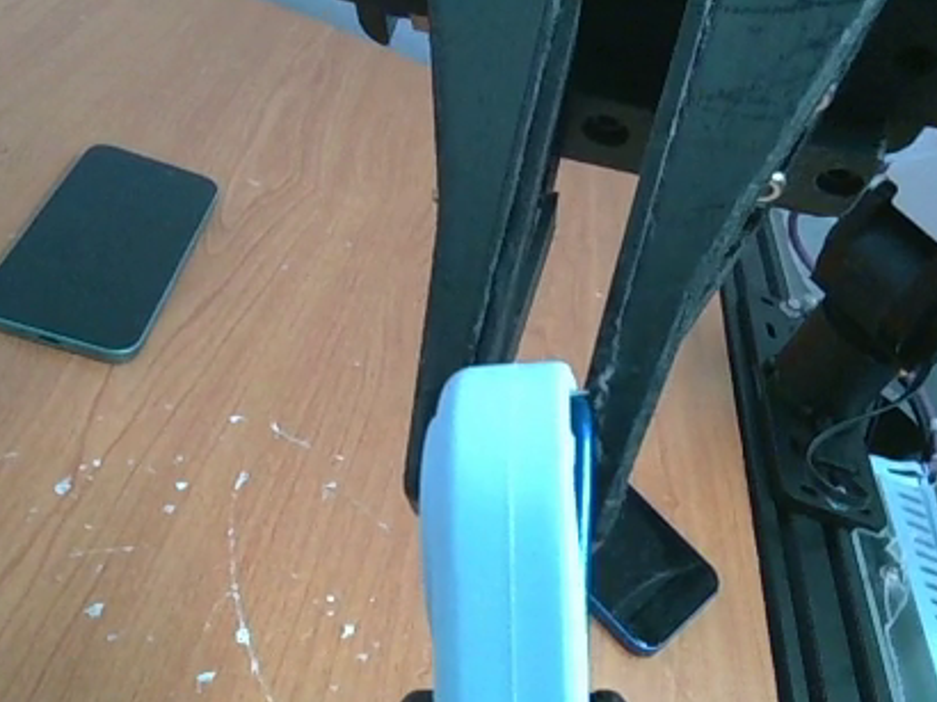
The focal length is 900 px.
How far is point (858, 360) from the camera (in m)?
0.51
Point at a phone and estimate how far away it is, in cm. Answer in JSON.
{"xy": [85, 280], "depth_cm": 41.2}
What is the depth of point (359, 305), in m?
0.48
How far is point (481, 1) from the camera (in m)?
0.10
